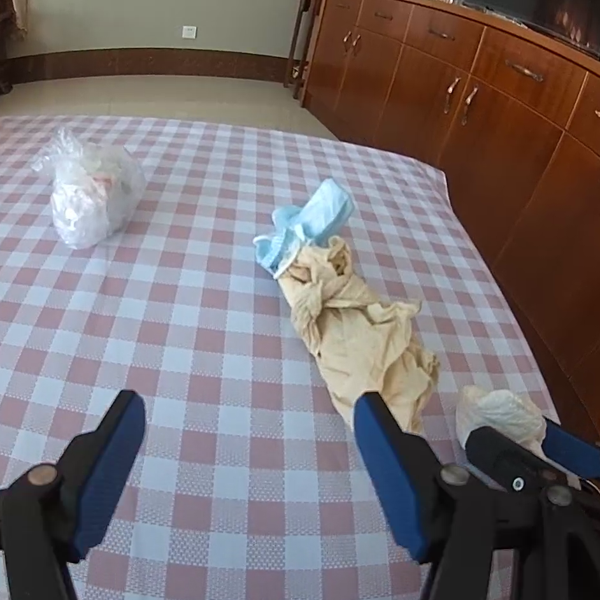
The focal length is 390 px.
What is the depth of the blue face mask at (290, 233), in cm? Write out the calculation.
True size ≈ 6.8 cm
Opposite edges: (255, 257), (349, 195)
Apparent size = sqrt((349 - 255)^2 + (257 - 195)^2) = 113 px
Distance = focal length * true size / apparent size = 390 * 6.8 / 113 = 23.5 cm
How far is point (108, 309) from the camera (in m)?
0.199
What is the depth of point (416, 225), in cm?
30.7
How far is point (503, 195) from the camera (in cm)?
84.8
